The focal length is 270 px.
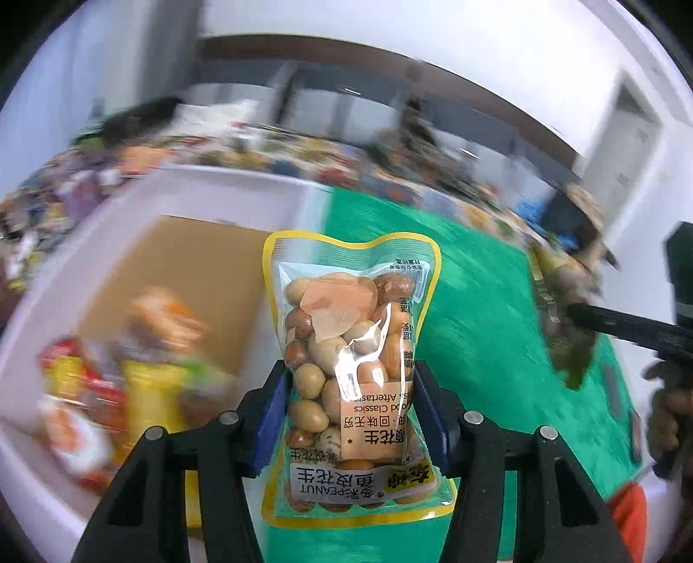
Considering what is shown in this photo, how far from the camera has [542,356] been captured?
0.398 meters

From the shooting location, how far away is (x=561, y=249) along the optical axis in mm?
1027

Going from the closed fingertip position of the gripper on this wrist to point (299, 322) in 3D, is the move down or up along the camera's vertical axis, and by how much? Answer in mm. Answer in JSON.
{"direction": "up", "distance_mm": 24}

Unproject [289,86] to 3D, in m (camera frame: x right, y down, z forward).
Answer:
(-0.302, -1.051, 1.003)

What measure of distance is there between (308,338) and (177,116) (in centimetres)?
155.5

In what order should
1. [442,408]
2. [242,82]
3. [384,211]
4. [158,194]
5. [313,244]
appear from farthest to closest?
[242,82] > [384,211] > [158,194] > [313,244] > [442,408]

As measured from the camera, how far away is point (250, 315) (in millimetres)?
316

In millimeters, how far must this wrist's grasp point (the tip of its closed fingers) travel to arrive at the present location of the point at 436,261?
69

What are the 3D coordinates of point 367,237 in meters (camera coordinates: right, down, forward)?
(0.034, -0.110, 0.491)

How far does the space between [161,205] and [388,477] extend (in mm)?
533

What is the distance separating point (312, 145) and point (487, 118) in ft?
3.112

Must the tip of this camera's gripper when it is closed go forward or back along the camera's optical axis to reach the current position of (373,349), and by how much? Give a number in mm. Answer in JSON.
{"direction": "back", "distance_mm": 26}

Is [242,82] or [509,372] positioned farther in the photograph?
[242,82]

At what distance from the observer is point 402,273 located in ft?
0.409

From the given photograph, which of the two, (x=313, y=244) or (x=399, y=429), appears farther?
(x=313, y=244)

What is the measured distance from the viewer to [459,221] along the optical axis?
836 mm

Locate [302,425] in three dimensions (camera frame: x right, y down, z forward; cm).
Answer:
(-1.9, 5.1, 9.7)

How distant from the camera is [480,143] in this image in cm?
109.4

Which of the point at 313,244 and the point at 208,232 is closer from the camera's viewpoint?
the point at 313,244

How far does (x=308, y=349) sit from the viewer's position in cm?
10.7

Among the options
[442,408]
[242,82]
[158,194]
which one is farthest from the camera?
[242,82]

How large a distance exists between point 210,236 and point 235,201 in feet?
0.235

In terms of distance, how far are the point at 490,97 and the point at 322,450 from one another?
1.679 meters

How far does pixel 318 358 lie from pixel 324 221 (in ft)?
1.404

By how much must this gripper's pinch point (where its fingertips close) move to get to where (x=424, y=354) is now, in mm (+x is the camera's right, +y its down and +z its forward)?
(101, 43, 213)

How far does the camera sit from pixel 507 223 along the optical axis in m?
1.005

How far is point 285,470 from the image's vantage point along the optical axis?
0.301 ft
